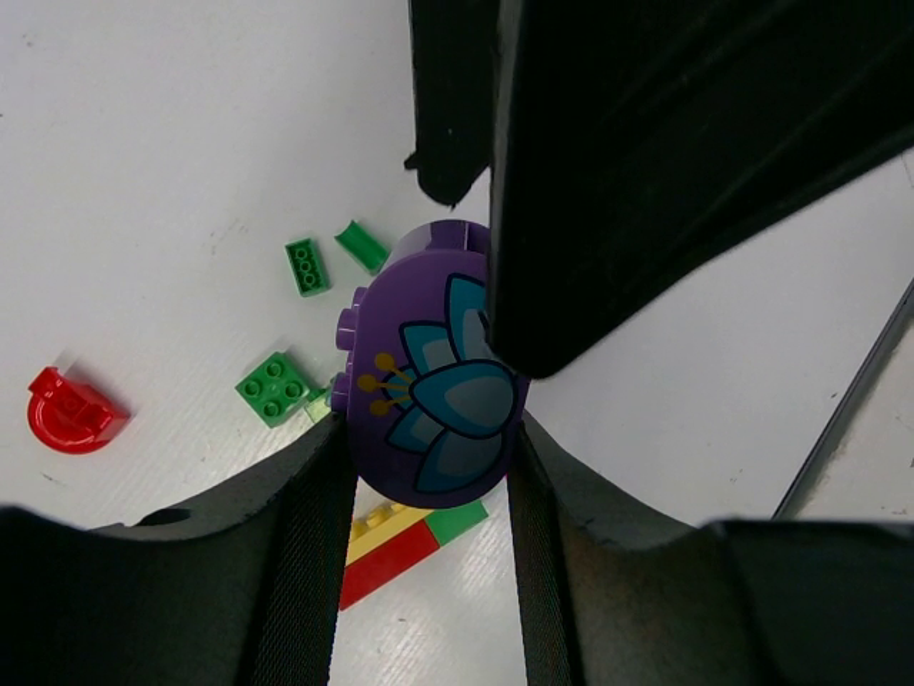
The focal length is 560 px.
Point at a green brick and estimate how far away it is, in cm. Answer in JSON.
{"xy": [446, 522], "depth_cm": 30.9}
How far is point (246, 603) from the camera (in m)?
0.069
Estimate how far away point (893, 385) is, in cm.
36.3
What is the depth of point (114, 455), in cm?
32.6
